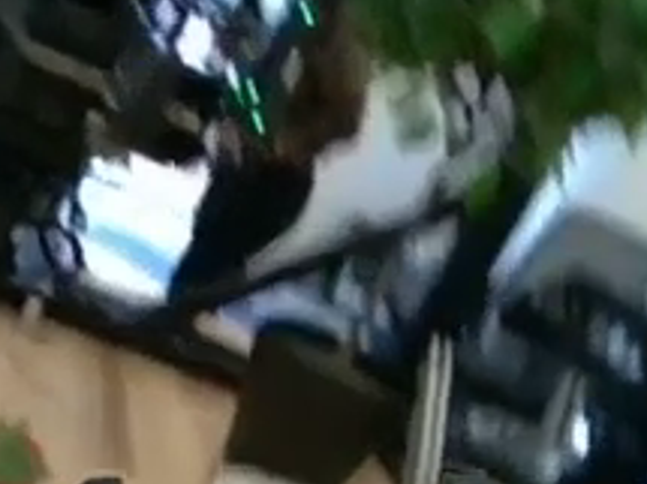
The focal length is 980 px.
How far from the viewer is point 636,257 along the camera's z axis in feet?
9.436

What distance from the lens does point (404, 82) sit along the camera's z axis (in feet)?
2.089

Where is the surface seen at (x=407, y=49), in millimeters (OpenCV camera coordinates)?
(47, -113, 610)

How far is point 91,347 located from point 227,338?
154 millimetres

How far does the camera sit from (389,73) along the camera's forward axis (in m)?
0.630

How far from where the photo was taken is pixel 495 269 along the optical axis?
80.5 centimetres

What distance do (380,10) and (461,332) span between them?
0.317 metres

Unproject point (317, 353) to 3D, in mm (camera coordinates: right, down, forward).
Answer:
(-6, 76, 662)

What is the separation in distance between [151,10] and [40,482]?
0.290 m

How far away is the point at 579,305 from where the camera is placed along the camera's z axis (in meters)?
1.122

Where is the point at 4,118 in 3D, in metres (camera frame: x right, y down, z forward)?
(-0.226, -0.087, 0.678)

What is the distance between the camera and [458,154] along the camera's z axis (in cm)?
65.2

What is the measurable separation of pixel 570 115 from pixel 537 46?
4.7cm

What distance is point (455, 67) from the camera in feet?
2.013

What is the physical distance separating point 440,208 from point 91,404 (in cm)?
26.7

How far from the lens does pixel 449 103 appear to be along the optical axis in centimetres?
63.7

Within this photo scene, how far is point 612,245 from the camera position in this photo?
2830mm
